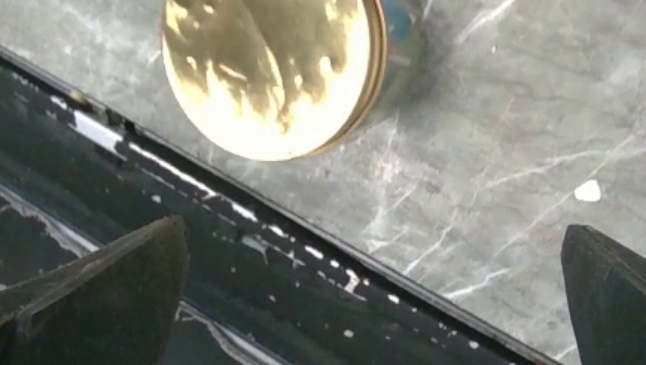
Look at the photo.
farther item, pixel column 225, row 85 vs pixel column 466, row 286: pixel column 466, row 286
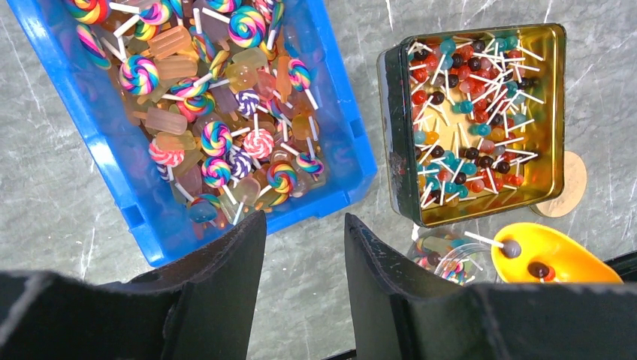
farther item, pixel column 188, row 196 vs pixel column 608, row 72: pixel column 608, row 72
